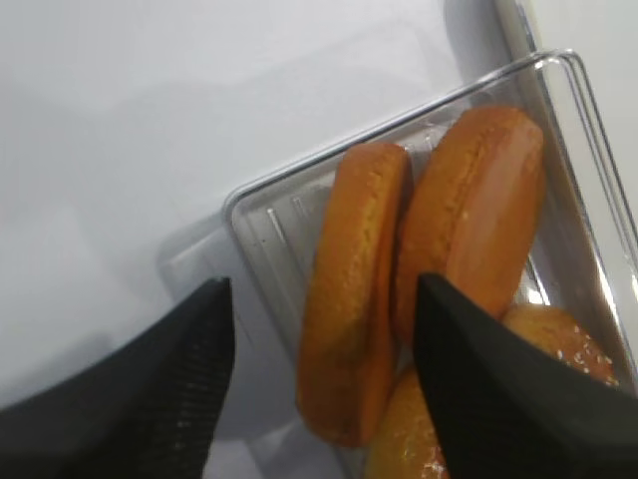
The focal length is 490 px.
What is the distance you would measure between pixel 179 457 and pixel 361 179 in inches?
3.10

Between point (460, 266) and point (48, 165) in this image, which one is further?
point (48, 165)

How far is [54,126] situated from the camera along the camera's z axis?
185 mm

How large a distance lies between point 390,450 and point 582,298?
0.117 m

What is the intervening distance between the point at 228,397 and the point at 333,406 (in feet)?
0.307

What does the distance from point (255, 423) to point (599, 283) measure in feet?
0.520

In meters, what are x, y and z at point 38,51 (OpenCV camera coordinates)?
(-0.104, -0.061, 0.182)

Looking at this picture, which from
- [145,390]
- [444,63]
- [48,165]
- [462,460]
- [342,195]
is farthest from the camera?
[444,63]

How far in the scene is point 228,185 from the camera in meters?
0.198

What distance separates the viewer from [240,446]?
0.209 meters

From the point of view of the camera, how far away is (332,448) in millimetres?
217

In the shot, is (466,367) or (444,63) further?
(444,63)

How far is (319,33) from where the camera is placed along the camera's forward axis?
0.658ft

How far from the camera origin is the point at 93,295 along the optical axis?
0.193 m

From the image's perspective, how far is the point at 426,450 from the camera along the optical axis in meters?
0.161

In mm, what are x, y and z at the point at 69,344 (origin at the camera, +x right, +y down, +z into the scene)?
(-98, 50, 193)

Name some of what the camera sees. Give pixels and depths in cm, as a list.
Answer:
- golden bun [354,300]: 12.0 cm

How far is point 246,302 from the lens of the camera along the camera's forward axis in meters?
0.204
